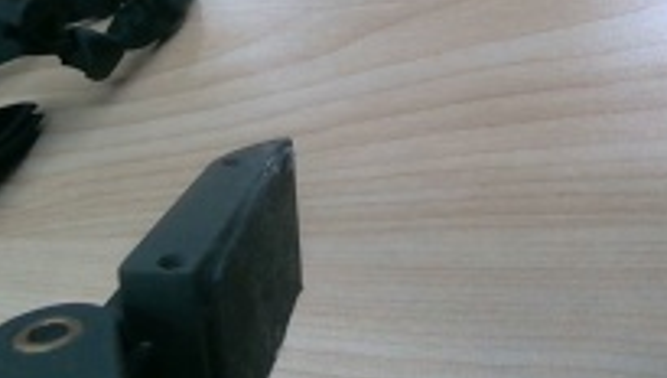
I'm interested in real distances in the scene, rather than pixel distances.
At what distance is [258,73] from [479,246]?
9.5 cm

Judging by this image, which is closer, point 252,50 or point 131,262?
point 131,262

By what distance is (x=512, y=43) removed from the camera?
18.3 centimetres

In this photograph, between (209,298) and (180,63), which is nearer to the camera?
(209,298)

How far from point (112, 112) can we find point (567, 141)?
138 mm

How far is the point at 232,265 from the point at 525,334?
0.07 meters

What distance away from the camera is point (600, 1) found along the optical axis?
181 millimetres

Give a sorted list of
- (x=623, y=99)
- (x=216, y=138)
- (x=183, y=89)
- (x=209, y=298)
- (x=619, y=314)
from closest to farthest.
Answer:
(x=209, y=298), (x=619, y=314), (x=623, y=99), (x=216, y=138), (x=183, y=89)

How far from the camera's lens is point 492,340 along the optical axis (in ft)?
0.43

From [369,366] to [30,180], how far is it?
0.12 meters

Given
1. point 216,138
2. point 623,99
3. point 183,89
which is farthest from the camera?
point 183,89

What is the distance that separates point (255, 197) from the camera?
0.284 feet

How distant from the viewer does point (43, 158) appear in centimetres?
22.1

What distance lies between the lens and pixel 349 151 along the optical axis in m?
0.18

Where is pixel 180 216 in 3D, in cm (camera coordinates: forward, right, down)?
(8.3, -1.6, 0.3)

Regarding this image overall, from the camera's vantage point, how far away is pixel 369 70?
0.20 m

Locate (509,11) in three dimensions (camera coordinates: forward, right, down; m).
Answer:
(0.192, 0.049, -0.050)

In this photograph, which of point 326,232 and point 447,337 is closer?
point 447,337

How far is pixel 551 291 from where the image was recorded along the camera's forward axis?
0.439 ft

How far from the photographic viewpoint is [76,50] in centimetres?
22.2

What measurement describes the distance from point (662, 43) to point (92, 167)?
157 millimetres

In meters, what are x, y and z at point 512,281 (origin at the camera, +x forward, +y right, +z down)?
(0.139, 0.036, 0.019)

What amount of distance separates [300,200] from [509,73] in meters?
0.06
